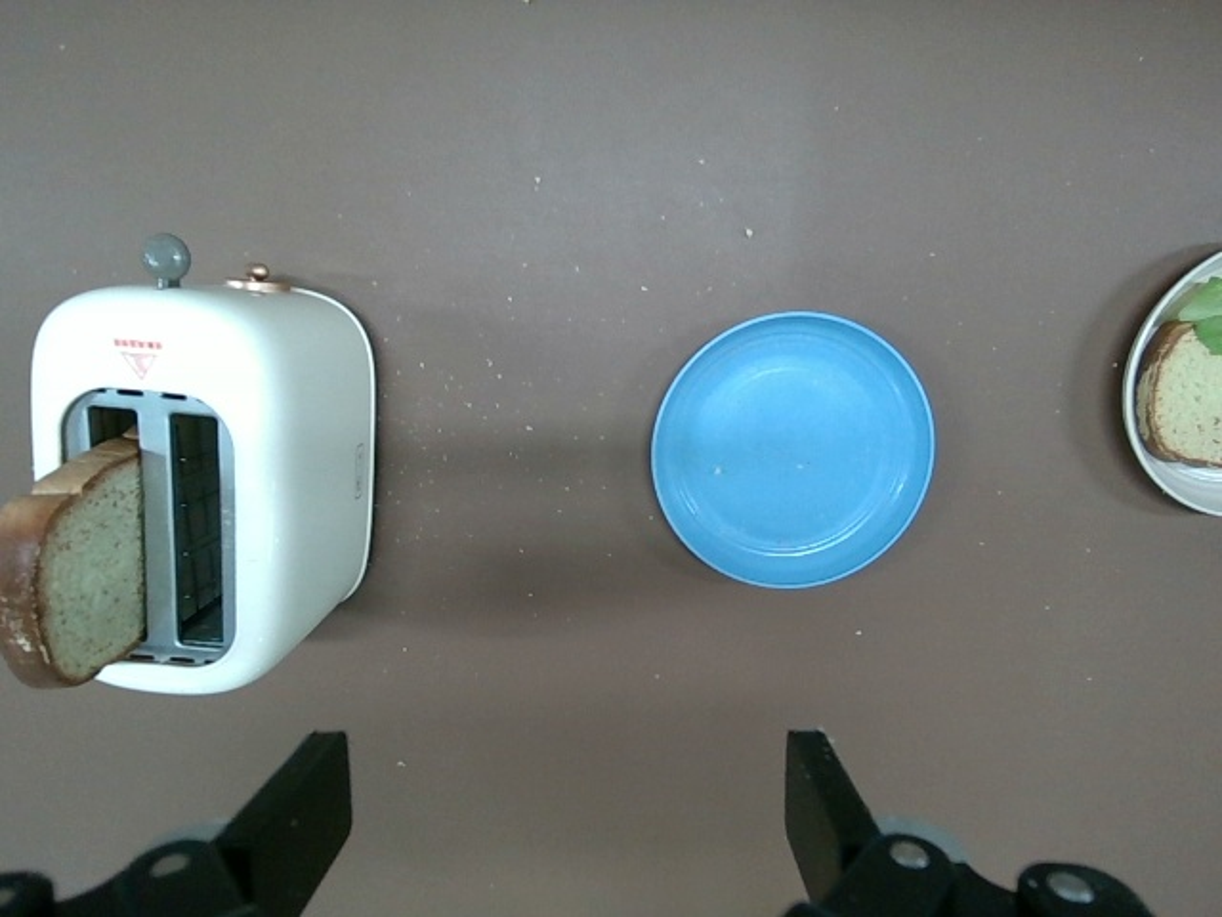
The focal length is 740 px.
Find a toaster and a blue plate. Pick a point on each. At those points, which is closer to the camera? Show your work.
Toaster: pixel (239, 377), depth ≈ 37.0 cm
Blue plate: pixel (795, 428), depth ≈ 53.3 cm
Depths: 37.0 < 53.3
Answer: toaster
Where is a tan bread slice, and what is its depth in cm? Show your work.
Pixel: (69, 535)
Opposite edges: (72, 459), (72, 684)
Size in pixels = 684 - 459 = 225 px
Actual size ≈ 10.7 cm
Distance = focal length × actual size / size in pixels = 740 × 10.7 / 225 = 35.2 cm
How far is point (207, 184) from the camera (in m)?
0.501
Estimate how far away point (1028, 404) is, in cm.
53.8
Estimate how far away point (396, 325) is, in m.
0.522
